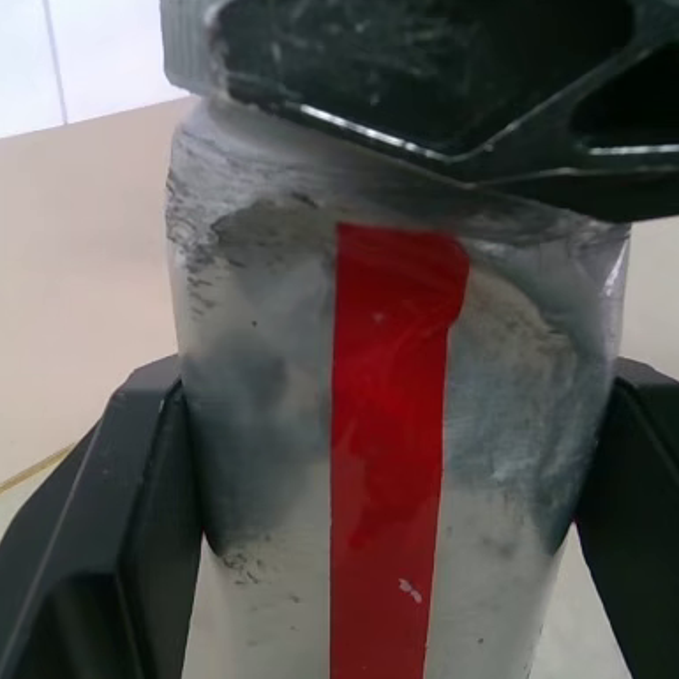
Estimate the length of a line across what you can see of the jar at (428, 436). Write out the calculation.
Actual size ≈ 4.6 cm
Endpoints: (190, 414), (591, 451)
Apparent size = √((591 - 190)² + (451 - 414)²) = 403 px
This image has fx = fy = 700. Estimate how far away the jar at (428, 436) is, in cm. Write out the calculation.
Depth = focal length × actual size / apparent size = 700 × 4.6 / 403 = 8.0 cm
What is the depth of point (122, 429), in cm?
7.6
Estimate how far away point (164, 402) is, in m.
0.080
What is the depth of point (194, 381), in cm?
7.9
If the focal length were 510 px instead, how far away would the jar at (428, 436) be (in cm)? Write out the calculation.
Depth = focal length × actual size / apparent size = 510 × 4.6 / 403 = 5.8 cm
